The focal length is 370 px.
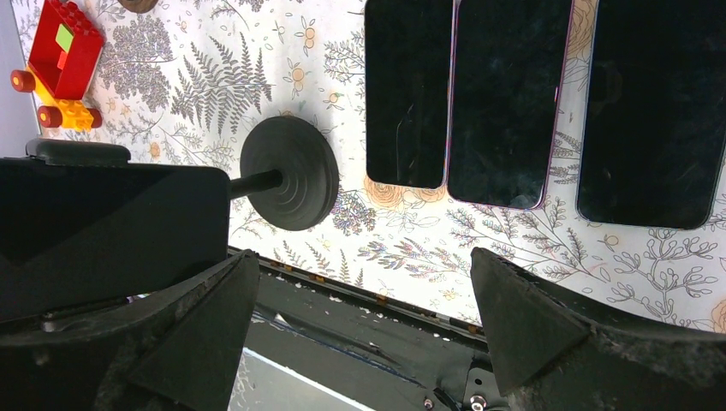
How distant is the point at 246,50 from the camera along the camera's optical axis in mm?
356

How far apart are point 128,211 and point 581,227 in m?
0.285

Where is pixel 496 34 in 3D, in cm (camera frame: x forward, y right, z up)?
(24.6, 8.7, 11.7)

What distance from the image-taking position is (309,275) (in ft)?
1.308

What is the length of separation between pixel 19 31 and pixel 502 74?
695 mm

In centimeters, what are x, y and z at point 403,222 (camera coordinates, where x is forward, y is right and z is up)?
(32.5, 3.2, -1.1)

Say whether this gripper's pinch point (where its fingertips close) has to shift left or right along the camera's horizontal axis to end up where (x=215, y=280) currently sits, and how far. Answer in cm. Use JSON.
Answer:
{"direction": "left", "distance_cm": 4.3}

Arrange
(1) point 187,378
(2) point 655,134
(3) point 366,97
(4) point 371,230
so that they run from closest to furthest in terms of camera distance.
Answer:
(1) point 187,378 → (2) point 655,134 → (3) point 366,97 → (4) point 371,230

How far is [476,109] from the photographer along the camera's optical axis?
26.5 cm

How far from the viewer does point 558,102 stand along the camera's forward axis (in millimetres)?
240

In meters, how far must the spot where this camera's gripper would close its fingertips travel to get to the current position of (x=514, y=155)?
0.164

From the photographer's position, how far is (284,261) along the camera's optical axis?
1.338ft

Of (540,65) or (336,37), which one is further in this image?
(336,37)

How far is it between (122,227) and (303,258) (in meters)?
0.214

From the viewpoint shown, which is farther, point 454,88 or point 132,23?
point 132,23

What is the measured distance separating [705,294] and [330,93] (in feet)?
1.010

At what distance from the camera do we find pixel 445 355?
338 mm

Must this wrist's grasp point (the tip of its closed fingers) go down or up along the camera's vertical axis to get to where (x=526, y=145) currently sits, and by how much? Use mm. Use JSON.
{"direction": "up", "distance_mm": 63}

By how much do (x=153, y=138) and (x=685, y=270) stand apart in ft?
1.767

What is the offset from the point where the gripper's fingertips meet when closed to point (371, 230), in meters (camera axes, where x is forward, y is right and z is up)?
(0.194, 0.005, -0.001)

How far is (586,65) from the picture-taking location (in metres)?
0.233

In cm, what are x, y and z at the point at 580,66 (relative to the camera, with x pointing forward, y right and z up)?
(23.5, 13.7, 9.2)

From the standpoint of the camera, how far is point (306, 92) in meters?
0.336

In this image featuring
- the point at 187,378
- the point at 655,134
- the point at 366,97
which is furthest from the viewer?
the point at 366,97

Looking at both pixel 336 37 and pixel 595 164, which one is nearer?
pixel 595 164

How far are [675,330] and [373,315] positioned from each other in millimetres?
314

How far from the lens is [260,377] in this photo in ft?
1.575
